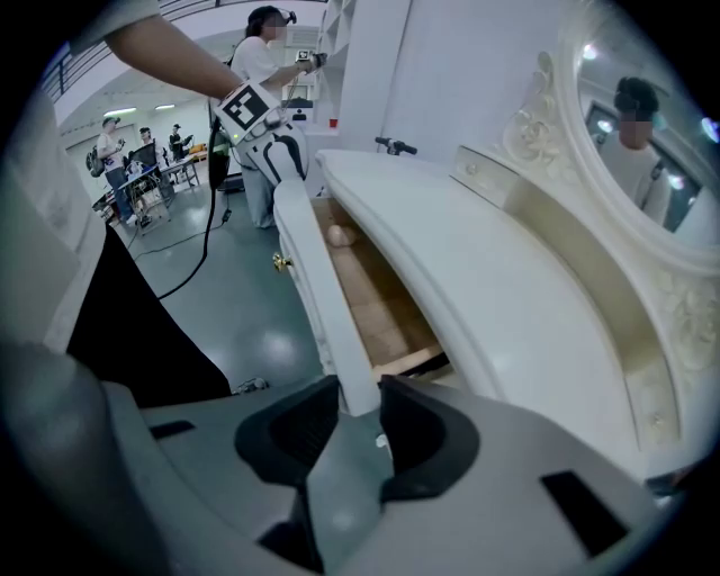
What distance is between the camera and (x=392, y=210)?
0.517ft

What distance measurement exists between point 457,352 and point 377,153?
0.495 meters

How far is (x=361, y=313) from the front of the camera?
0.793 feet

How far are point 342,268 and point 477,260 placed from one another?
20.8 cm

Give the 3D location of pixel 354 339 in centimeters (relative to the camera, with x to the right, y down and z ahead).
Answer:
(-0.5, 3.3, 11.2)

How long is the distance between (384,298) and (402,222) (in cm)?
13.8

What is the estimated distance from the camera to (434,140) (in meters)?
0.460

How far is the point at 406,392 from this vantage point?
0.072 metres

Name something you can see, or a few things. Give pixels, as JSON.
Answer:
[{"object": "oval mirror", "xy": [653, 147]}, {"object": "panel", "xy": [321, 294]}, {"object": "brass knob", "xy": [278, 262]}]

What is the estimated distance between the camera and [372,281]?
279 millimetres

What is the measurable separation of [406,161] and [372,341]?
43.5 centimetres

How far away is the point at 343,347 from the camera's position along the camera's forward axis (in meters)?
0.108

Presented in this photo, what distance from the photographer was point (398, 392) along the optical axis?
74 mm

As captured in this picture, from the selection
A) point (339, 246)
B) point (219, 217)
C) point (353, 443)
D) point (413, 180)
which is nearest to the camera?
point (413, 180)

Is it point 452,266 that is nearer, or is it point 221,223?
point 452,266

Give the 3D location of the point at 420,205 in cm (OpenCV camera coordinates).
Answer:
(6.7, -10.1, 18.1)

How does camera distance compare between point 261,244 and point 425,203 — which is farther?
point 261,244

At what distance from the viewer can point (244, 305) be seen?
35.12 inches
